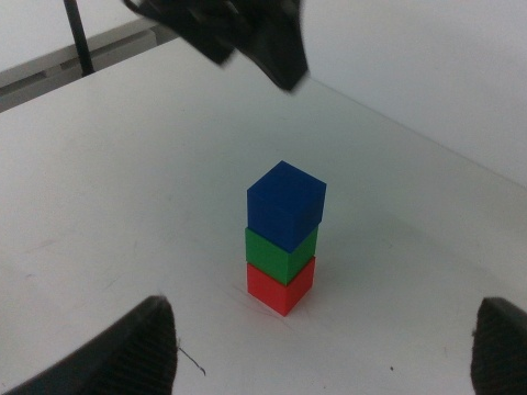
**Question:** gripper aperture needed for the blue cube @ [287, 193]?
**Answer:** 70mm

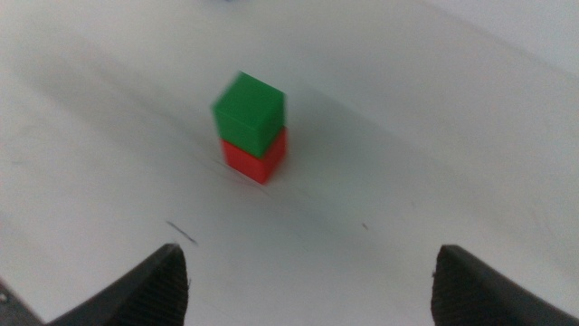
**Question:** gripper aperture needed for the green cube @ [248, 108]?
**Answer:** 68mm

